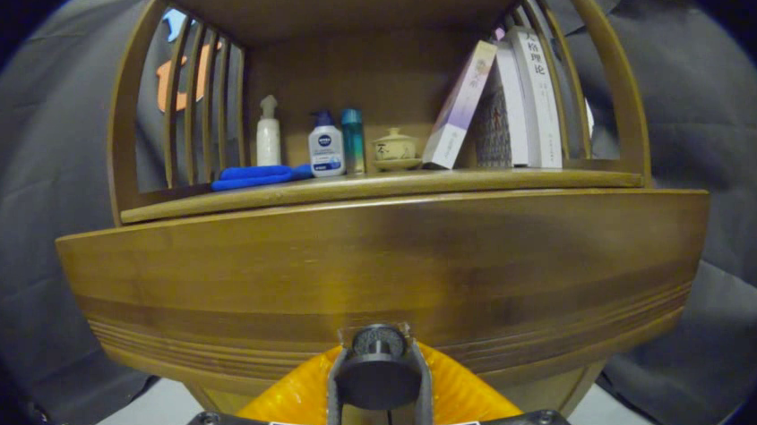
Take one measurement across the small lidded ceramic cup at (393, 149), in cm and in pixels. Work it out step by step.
Actual size ≈ 7.1 cm
Edges: (372, 151), (417, 147)
Size in pixels = √((417 - 372)² + (151 - 147)²) = 45 px
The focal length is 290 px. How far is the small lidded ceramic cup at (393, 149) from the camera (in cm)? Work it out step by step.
Depth = focal length · actual size / size in pixels = 290 · 7.1 / 45 = 45.8 cm
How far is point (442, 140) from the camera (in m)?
0.33
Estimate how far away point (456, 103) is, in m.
0.32
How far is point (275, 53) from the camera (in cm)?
44.0
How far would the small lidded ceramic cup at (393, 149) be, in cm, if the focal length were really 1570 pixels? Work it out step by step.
Depth = focal length · actual size / size in pixels = 1570 · 7.1 / 45 = 247.7 cm
